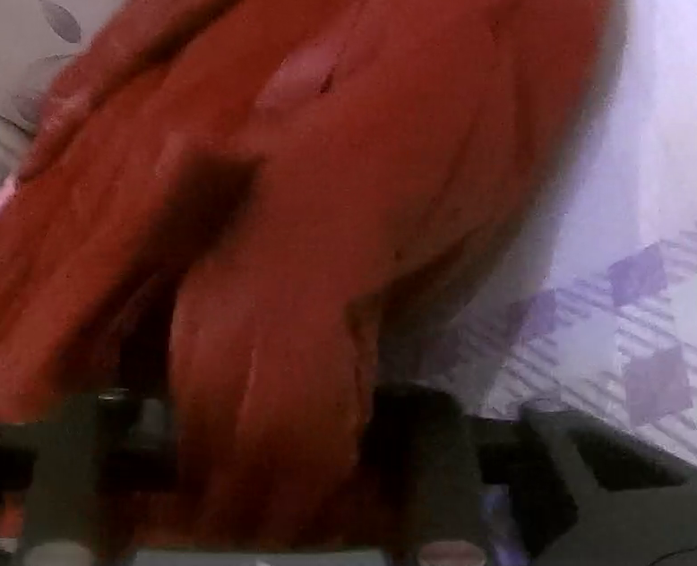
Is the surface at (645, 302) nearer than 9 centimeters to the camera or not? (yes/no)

No.

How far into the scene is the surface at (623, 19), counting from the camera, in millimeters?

Its depth is about 172 millimeters.

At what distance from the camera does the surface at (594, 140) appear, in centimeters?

15.5 centimeters.

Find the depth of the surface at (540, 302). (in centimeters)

The surface at (540, 302) sits about 14.0 centimeters away.

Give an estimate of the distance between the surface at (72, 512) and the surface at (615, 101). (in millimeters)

Best guess: 152 millimeters.

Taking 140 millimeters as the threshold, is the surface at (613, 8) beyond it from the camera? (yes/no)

Yes.

